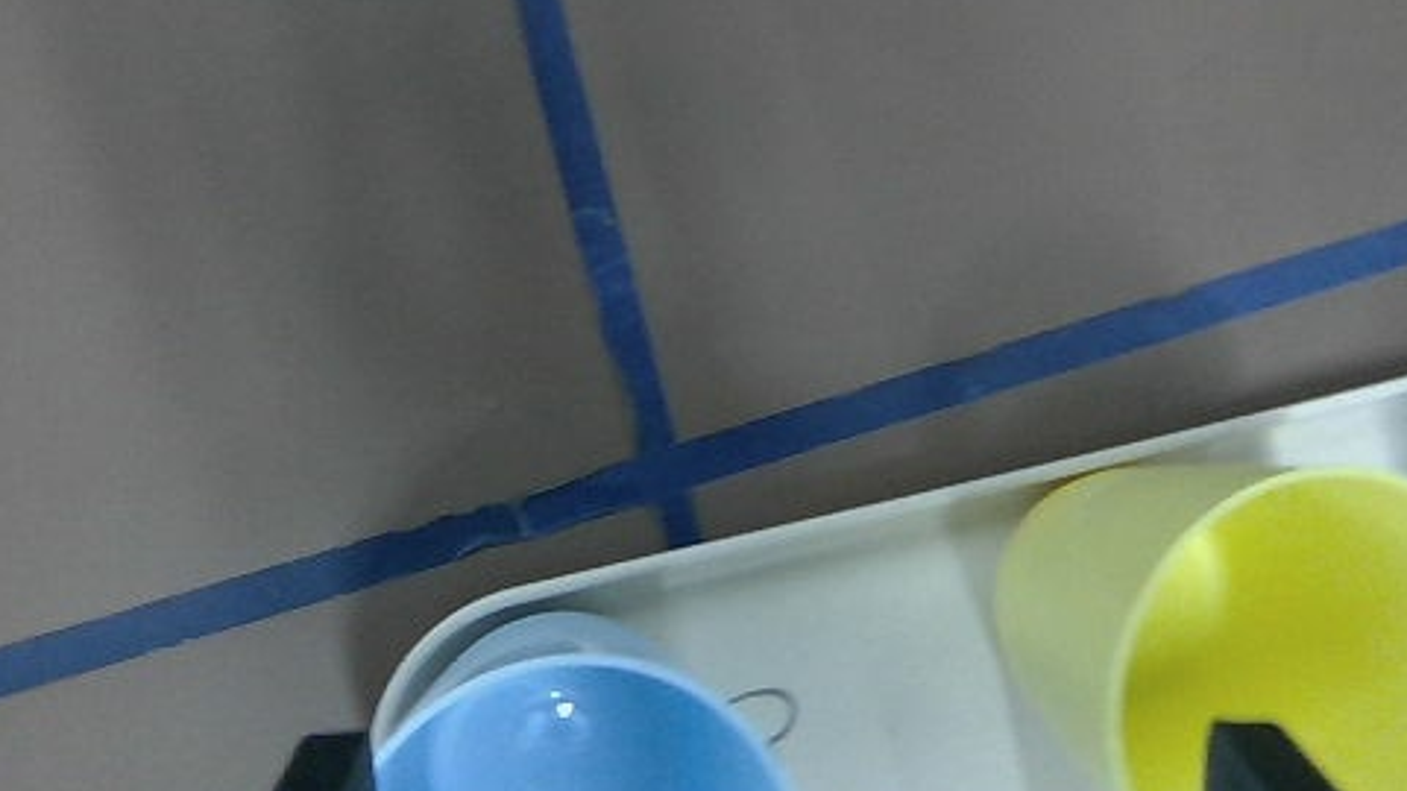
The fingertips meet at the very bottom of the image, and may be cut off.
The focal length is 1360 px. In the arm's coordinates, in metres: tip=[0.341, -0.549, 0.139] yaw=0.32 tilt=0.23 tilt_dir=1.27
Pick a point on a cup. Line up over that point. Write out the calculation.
Cup: at (1343, 607)
Going straight down, the gripper lands at: (659, 585)
Gap right in the image ≈ 0.126 m
Gap up in the image ≈ -0.002 m
Image right, in the arm's axes = (cos(yaw), sin(yaw)) = (cos(0.32), sin(0.32)) = (0.949, 0.315)
Image up, in the arm's axes = (-sin(yaw), cos(yaw)) = (-0.315, 0.949)
Move = gap right × image right + gap up × image up = 0.126 × (0.949, 0.315) + (-0.002) × (-0.315, 0.949) = (0.120, 0.038) m
Goal = tip + move = (0.341, -0.549) + (0.120, 0.038) = (0.461, -0.511) m
Length of the move = √(0.120² + 0.038²) = 0.126 m
Lined up before moving (within 0.02 m)? 0.126 ≥ 0.02, so no
